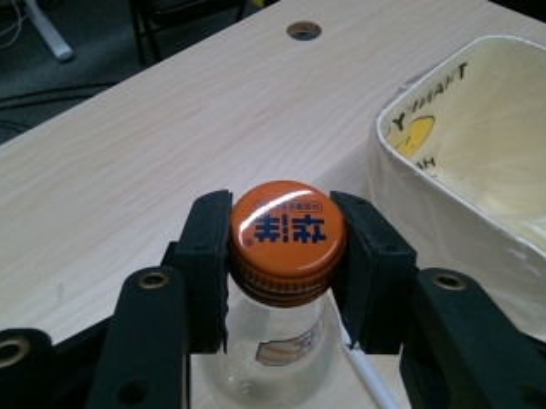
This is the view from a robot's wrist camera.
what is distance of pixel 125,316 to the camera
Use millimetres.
60 mm

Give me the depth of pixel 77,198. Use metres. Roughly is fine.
0.37 m

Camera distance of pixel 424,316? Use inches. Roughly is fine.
3 in

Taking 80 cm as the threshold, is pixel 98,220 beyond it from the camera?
no

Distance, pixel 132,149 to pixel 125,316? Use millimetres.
380 mm

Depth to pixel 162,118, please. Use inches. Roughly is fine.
17 in

